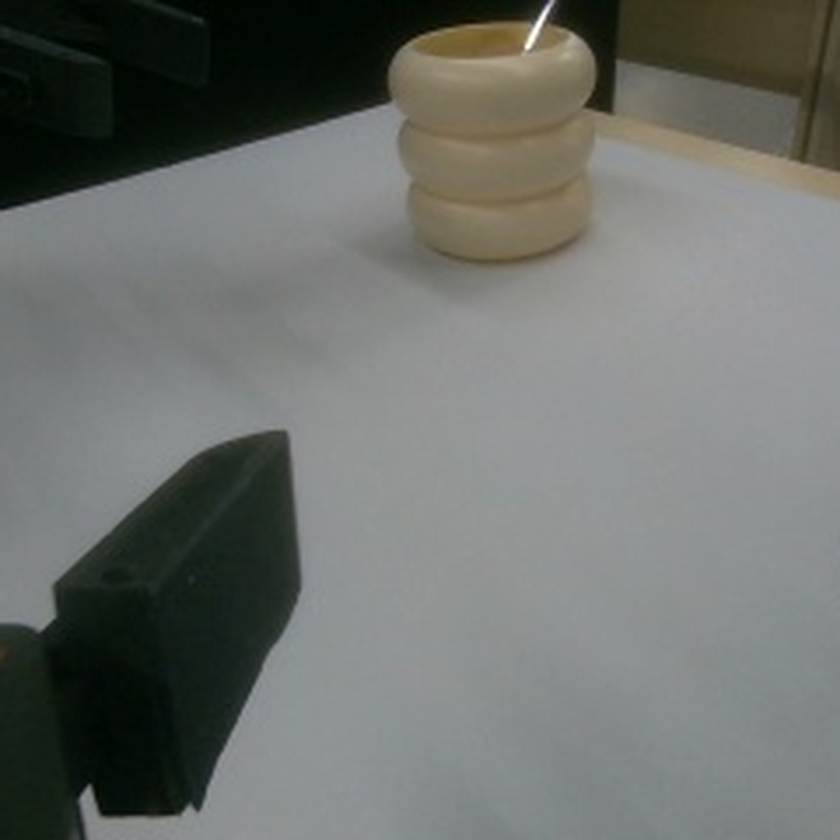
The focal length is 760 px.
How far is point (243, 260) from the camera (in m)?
0.420
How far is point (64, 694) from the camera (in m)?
0.067
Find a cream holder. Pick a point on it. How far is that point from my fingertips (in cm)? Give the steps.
Where the fingertips would meet: at (566, 464), depth ≈ 11.2 cm
Cream holder: at (488, 96), depth ≈ 34.6 cm
Ahead = object depth - fingertip depth = 34.6 - 11.2 = 23.4 cm
Right of the fingertips ≈ -1.7 cm
Down from the fingertips ≈ -15.4 cm
Distance = sqrt(ahead^2 + right^2 + down^2) = sqrt(23.4^2 + (-1.7)^2 + (-15.4)^2) = 28.1 cm
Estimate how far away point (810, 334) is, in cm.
33.1
